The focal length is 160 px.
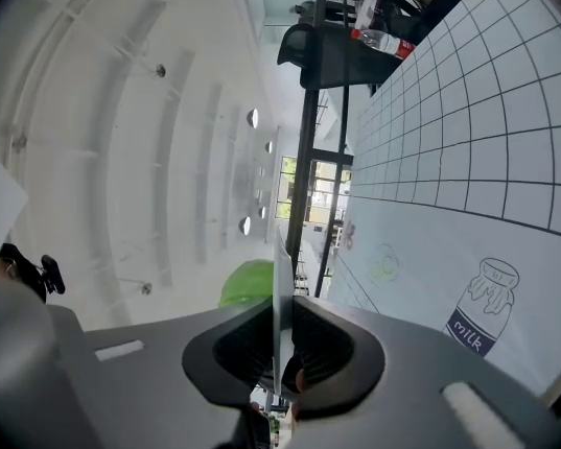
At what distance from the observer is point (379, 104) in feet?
1.394

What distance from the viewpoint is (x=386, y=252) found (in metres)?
0.384

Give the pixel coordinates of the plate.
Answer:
[277, 289]

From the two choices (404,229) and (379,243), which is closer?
(404,229)

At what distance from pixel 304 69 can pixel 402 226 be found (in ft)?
2.596

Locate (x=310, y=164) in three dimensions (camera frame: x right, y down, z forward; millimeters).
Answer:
(161, -321, 800)

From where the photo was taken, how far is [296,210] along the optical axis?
2.753 ft

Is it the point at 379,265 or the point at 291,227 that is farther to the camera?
the point at 291,227

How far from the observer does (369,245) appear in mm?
478

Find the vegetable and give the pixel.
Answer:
[248, 283]

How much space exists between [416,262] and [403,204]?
5.76 inches

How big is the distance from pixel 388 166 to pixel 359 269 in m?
0.363

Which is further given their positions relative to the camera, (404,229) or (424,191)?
(404,229)

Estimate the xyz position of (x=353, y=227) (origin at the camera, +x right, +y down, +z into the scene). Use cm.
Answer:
(30.4, 1.3, 62.1)

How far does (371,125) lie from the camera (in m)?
0.499

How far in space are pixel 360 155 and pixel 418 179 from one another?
1.251 ft

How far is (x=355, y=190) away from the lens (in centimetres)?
63.4

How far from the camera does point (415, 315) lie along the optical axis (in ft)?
0.774

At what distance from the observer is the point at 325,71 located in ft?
1.708
